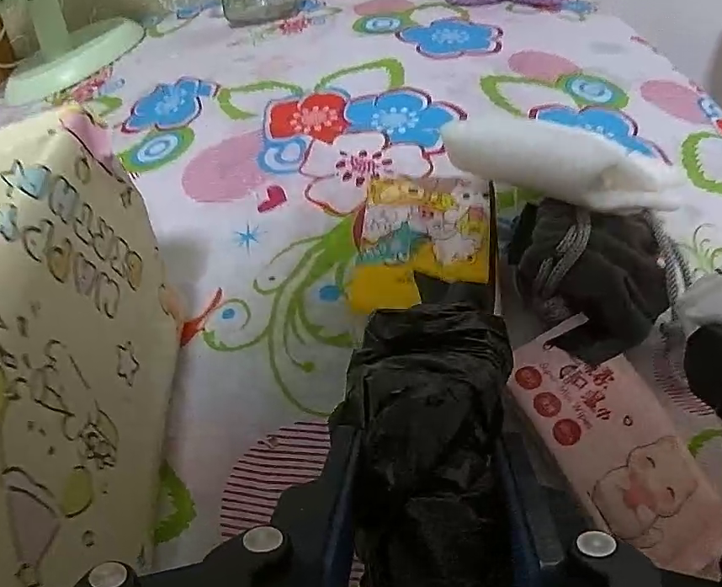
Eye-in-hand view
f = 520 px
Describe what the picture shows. A black-wrapped gripper reaches over a table with a colorful floral cloth, toward a small yellow cartoon-printed item, with a pink wipes pack, a dark drawstring pouch, a soft white roll and a pale yellow birthday-themed package around it.
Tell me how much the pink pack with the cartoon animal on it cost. The photo doesn't show a price for it, so I can't tell.
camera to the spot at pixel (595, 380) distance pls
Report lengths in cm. 14.9 centimeters
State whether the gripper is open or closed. It looks closed.
